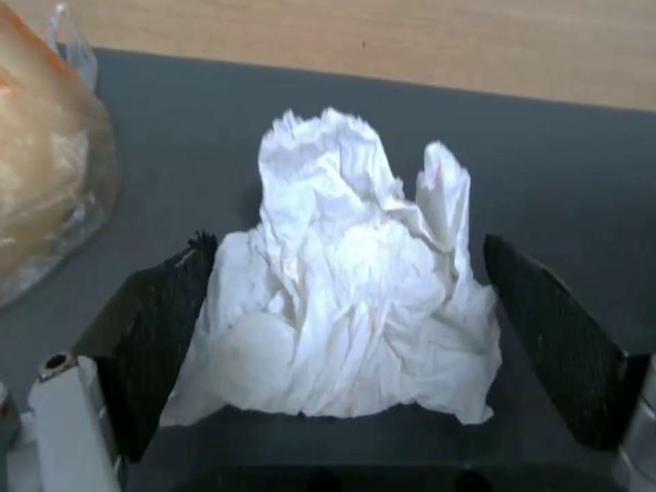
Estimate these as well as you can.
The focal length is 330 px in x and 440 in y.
The depth of the point at 547,365 is 9.6 centimeters.
The point at 249,337 is at a depth of 9.7 centimeters.
Looking at the point at 281,320 and the point at 322,89, what sits nearer the lens is the point at 281,320.
Between the point at 398,104 and the point at 400,235, the greater distance from the camera belongs to the point at 398,104.
From the lens, the point at 316,357 is about 9.7 centimeters away.
distance from the point at 249,337 to the point at 398,104 is roughly 13.5 centimeters
The Euclidean distance from the point at 547,365 to the point at 400,235 measures 5.1 centimeters.
